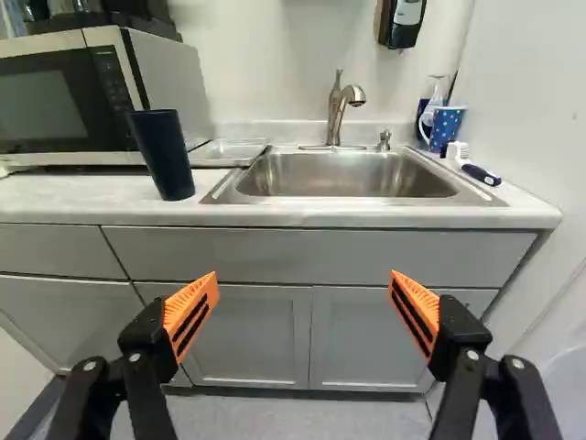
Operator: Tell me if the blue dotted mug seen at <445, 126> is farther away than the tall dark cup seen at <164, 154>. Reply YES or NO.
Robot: YES
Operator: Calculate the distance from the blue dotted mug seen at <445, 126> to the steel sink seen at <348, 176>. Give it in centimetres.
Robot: 34.7 centimetres
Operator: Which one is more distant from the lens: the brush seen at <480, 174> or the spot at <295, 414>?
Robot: the spot at <295, 414>
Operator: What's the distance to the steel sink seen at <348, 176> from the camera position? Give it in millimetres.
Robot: 836 millimetres
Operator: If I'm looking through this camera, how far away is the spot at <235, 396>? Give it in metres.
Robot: 0.828 metres
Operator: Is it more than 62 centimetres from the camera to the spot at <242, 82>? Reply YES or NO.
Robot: YES
